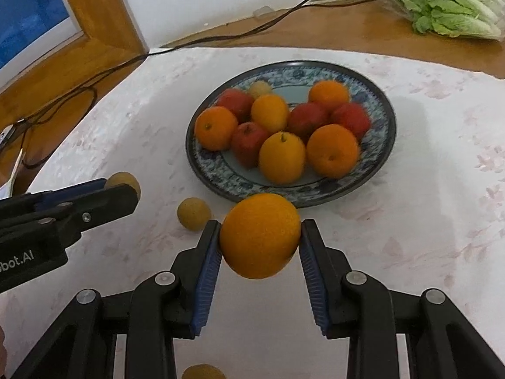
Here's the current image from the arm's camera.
[INFO] the orange at [260, 232] - width: 3.2 centimeters
[INFO] straight-line distance the orange at [260, 232] to the blue-patterned plate at [219, 171]: 10.9 centimeters
[INFO] the blue-patterned plate at [219, 171]/the bagged lettuce at [447, 7] farther from lens: The bagged lettuce
[INFO] estimated depth of the orange at [260, 232]: 10.4 centimeters
